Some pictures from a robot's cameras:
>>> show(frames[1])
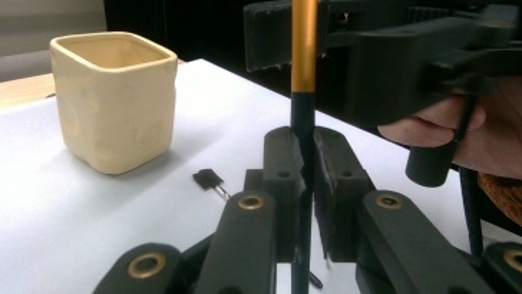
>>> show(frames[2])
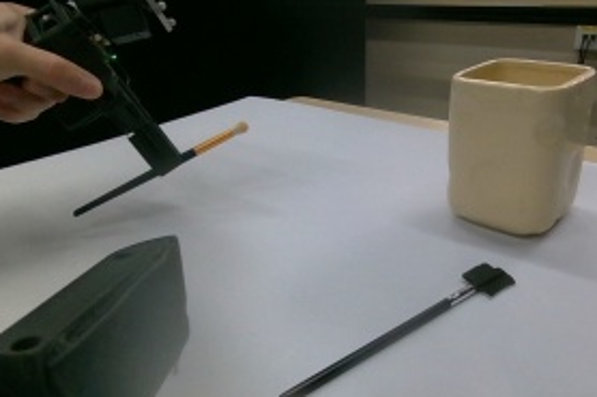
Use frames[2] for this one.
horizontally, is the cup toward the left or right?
right

